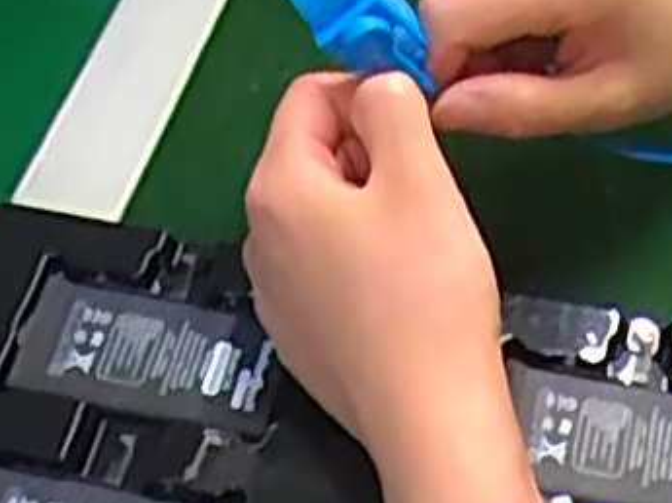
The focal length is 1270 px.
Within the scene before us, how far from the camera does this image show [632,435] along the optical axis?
0.39 metres

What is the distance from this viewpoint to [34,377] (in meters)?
0.42

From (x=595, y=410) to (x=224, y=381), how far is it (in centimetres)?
12.0

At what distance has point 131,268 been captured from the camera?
0.44m

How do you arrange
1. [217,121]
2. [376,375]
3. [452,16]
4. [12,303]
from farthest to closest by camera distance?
[217,121] > [12,303] > [452,16] > [376,375]

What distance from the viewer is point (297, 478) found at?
0.39 metres

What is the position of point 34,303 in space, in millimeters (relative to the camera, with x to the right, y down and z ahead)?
(-101, 18, 431)

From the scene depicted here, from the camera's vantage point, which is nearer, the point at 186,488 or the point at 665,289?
the point at 186,488

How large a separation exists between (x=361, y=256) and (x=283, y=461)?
0.08m

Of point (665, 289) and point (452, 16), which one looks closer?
point (452, 16)

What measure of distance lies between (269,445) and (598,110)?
0.15 m

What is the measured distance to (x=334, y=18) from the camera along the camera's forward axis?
366 mm

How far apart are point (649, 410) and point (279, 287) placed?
0.13m

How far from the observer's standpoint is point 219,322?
1.387 feet

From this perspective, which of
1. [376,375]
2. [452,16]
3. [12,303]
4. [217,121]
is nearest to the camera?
[376,375]

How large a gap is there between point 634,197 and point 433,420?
0.584 feet

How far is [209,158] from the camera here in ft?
1.62

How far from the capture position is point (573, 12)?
378 mm

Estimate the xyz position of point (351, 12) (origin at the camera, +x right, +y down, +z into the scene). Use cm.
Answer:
(0.5, -6.8, 36.7)

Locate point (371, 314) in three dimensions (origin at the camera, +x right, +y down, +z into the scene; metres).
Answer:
(0.010, 0.017, 0.344)

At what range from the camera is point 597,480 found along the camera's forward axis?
1.261 feet

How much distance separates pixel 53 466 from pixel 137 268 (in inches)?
2.99
